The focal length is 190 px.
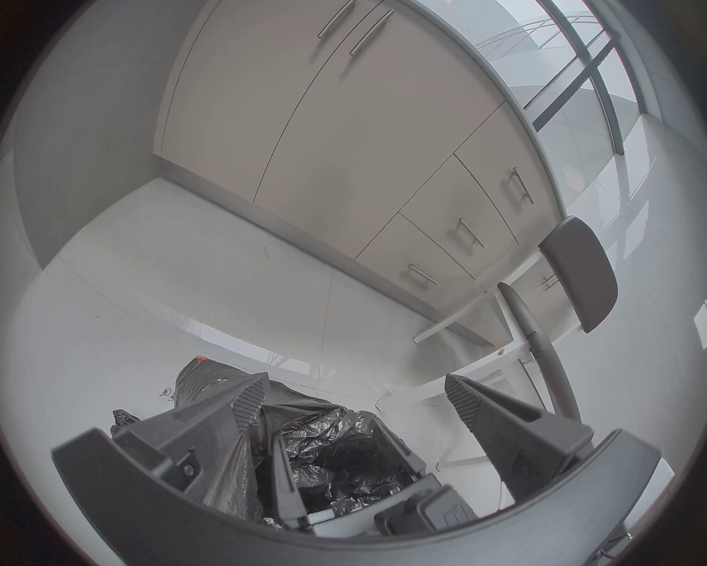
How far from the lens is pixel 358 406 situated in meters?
0.459

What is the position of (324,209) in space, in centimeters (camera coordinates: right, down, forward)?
(-8.4, -21.6, 53.2)

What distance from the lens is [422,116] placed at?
0.344m

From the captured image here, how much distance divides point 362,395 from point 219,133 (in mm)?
821

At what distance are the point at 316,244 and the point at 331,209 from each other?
177 millimetres

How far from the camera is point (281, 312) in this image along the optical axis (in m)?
0.498

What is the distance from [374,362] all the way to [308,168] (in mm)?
603

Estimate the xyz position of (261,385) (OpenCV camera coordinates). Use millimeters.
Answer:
(-45, 51, 81)

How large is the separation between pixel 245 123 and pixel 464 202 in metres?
0.640

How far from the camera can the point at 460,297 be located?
786mm

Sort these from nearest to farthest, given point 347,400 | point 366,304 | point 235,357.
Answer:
1. point 235,357
2. point 347,400
3. point 366,304

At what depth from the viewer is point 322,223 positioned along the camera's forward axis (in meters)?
0.565

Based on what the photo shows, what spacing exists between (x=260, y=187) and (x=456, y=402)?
0.611 meters

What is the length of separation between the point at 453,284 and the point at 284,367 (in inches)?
27.00

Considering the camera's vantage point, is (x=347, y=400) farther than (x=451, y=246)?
No

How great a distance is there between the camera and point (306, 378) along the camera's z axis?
0.429 m

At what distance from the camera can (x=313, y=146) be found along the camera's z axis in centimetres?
40.7

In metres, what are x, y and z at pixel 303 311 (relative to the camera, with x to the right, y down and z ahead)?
(-0.145, 0.083, 0.545)

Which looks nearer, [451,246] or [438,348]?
[451,246]

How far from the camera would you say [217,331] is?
0.362 m

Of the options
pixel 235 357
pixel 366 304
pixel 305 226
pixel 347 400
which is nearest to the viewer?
pixel 235 357

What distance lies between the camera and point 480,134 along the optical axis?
0.349 m
